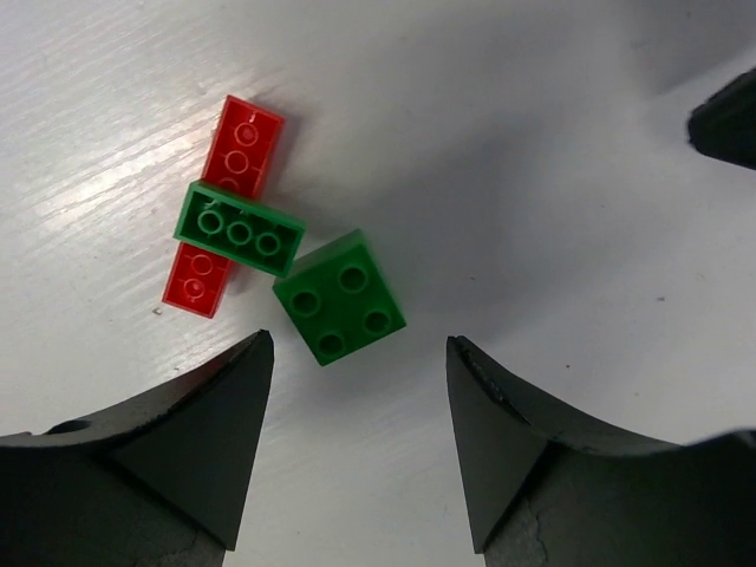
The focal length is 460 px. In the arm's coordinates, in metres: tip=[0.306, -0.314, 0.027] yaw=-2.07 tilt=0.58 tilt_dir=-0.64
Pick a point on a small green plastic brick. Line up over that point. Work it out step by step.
Small green plastic brick: pixel (343, 307)
Going straight down, the gripper lands at: (358, 341)
Error right in the picture ≈ -0.004 m
Error up in the picture ≈ 0.012 m
Picture right, in the arm's axes = (cos(yaw), sin(yaw)) = (cos(-2.07), sin(-2.07)) = (-0.479, -0.878)
Picture up, in the arm's axes = (-sin(yaw), cos(yaw)) = (0.878, -0.479)
Move = error right × picture right + error up × picture up = -0.004 × (-0.479, -0.878) + 0.012 × (0.878, -0.479) = (0.012, -0.002) m
Goal = tip + move = (0.306, -0.314) + (0.012, -0.002) = (0.318, -0.316) m
Length of the move = √(0.012² + (-0.002)²) = 0.012 m
Lined up before moving (within 0.02 m)? 0.012 < 0.02, so yes
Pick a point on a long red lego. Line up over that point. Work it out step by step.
Long red lego: pixel (240, 156)
Going straight down, the gripper lands at: (358, 341)
Error right in the picture ≈ -0.032 m
Error up in the picture ≈ 0.057 m
Picture right, in the arm's axes = (cos(yaw), sin(yaw)) = (cos(-2.07), sin(-2.07)) = (-0.479, -0.878)
Picture up, in the arm's axes = (-sin(yaw), cos(yaw)) = (0.878, -0.479)
Move = error right × picture right + error up × picture up = -0.032 × (-0.479, -0.878) + 0.057 × (0.878, -0.479) = (0.065, 0.001) m
Goal = tip + move = (0.306, -0.314) + (0.065, 0.001) = (0.371, -0.313) m
Length of the move = √(0.065² + 0.001²) = 0.065 m
Lined up before moving (within 0.02 m)? 0.065 ≥ 0.02, so no
